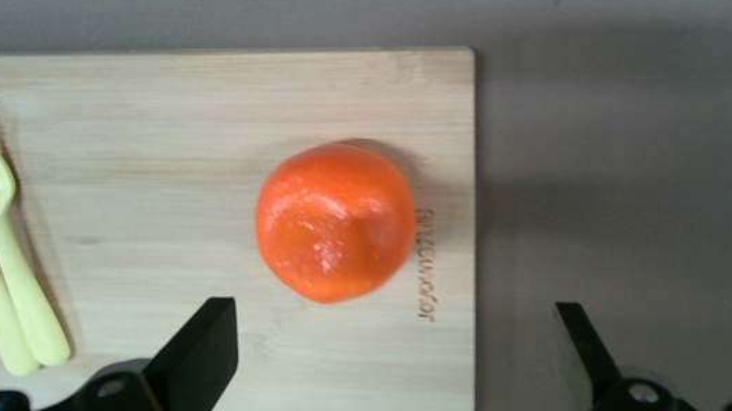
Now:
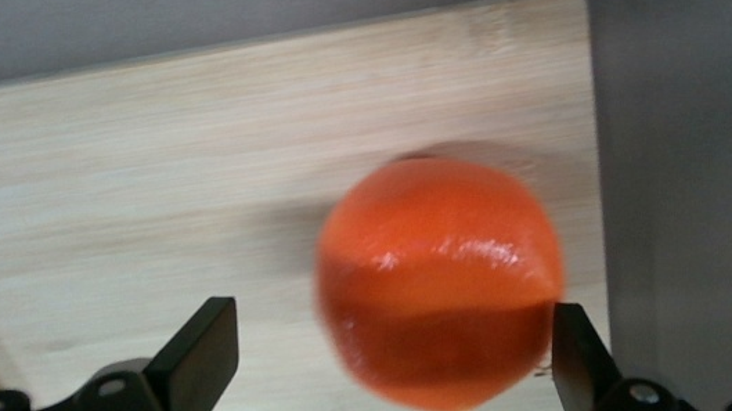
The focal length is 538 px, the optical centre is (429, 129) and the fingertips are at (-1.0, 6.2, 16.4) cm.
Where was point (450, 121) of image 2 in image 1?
[377, 122]
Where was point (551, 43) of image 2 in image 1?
[448, 81]
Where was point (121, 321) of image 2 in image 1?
[135, 229]
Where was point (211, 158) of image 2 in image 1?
[217, 123]
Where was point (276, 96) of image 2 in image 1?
[267, 88]
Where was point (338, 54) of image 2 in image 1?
[311, 67]
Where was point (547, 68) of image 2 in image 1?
[444, 97]
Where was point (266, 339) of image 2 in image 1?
[234, 259]
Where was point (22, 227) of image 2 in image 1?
[82, 151]
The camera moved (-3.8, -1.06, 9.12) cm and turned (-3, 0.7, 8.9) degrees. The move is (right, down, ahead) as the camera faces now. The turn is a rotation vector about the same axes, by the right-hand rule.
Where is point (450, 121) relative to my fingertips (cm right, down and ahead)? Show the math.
In image 1: (377, 122)
Lens distortion: small
With the camera's turn undone = (377, 122) rotated by (3, -0.7, -8.9) degrees = (368, 103)
Disparity in x = 368 - 450 = -82 px
Pixels from centre = 368 - 429 = -61 px
Depth = (focal length × move right - pixels from centre × move ahead) / disparity = (538 × (-3.8) - (-61) × 9.12) / (-82) = (-2044.4 - (-556.32)) / (-82) = -1488.08 / (-82) = 18.1 cm
Right of the camera = (x - centre x) × depth / focal length = (450 - 429) × 18.1 / 538 = 0.7 cm
Down from the camera = (y - centre y) × depth / focal length = (121 - 129) × 18.1 / 538 = -0.3 cm
Offset = (right, down, depth) - fingertips = (0.7, -0.3, 18.1) - (-1.0, 6.2, 16.4) = (1.7, -6.5, 1.7) cm
Between the fingers? no
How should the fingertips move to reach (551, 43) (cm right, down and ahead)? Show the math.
In image 1: (448, 81)
Lens distortion: small
With the camera's turn undone = (448, 81) rotated by (3, -0.7, -8.9) degrees = (432, 51)
Disparity in x = 432 - 551 = -119 px
Pixels from centre = 432 - 429 = 3 px
Depth = (focal length × move right - pixels from centre × move ahead) / disparity = (538 × (-3.8) - 3 × 9.12) / (-119) = (-2044.4 - 27.36) / (-119) = -2071.76 / (-119) = 17.4 cm
Right of the camera = (x - centre x) × depth / focal length = (551 - 429) × 17.4 / 538 = 3.9 cm
Down from the camera = (y - centre y) × depth / focal length = (43 - 129) × 17.4 / 538 = -2.8 cm
Offset = (right, down, depth) - fingertips = (3.9, -2.8, 17.4) - (-1.0, 6.2, 16.4) = (4.9, -9.0, 1.0) cm
Between the fingers? no
